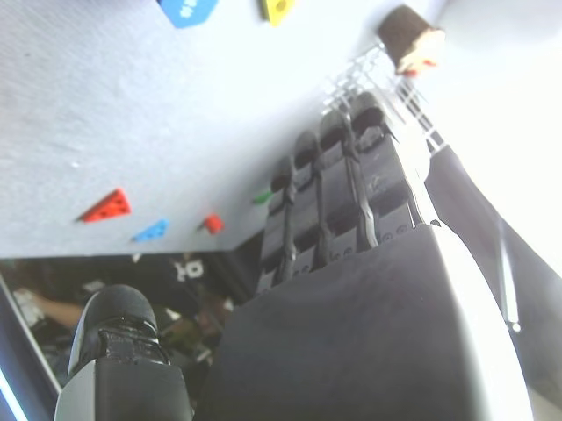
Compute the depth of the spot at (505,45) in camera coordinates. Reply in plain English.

Its depth is about 15.0 inches.

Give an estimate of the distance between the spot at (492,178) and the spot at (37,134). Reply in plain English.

Close to 25.8 inches.

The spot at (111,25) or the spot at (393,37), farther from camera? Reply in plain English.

That's the spot at (393,37).

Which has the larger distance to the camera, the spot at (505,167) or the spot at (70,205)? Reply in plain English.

That would be the spot at (505,167).

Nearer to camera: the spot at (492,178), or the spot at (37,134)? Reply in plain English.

The spot at (37,134), by the look of it.

